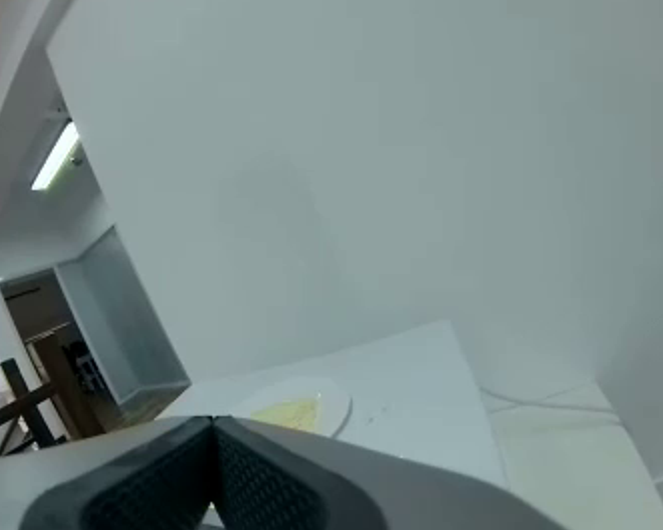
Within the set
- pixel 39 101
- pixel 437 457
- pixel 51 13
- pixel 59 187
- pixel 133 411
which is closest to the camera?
pixel 437 457

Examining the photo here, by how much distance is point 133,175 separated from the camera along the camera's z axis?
23.77 inches

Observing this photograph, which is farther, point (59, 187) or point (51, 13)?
point (59, 187)

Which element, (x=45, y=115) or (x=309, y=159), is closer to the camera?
(x=309, y=159)

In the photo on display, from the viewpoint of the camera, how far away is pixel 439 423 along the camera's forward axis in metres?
0.241

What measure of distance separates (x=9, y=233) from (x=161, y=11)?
417.6 cm

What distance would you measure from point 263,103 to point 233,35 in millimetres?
152

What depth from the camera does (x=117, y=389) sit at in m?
3.557

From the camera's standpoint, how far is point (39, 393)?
1038 mm

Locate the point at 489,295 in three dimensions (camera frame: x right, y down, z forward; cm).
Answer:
(25.6, 4.6, 50.1)

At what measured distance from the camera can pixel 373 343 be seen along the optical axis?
0.452 meters

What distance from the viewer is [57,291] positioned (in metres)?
3.185

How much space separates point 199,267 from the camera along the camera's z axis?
625mm

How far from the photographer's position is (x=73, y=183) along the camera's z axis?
110.80 inches

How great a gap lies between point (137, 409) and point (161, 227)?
409.6 cm

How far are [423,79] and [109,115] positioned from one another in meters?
0.700

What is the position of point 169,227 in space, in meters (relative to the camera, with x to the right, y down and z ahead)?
(-0.361, -0.091, 0.617)

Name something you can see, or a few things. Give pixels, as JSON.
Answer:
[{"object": "plate", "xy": [289, 413]}]
